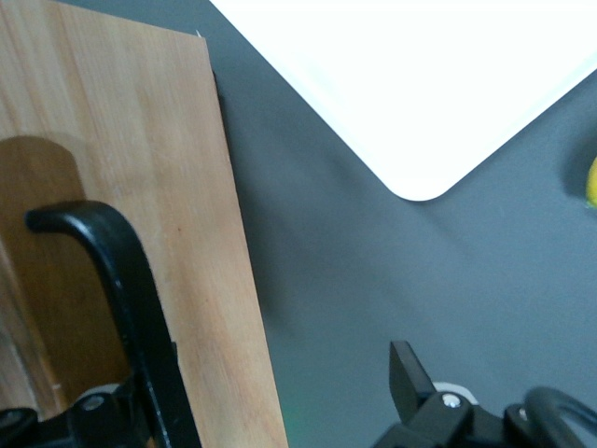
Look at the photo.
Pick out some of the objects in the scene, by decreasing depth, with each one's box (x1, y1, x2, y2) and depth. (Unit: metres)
white rectangular board: [212, 0, 597, 201]; 0.297 m
wooden board: [0, 0, 287, 448]; 0.178 m

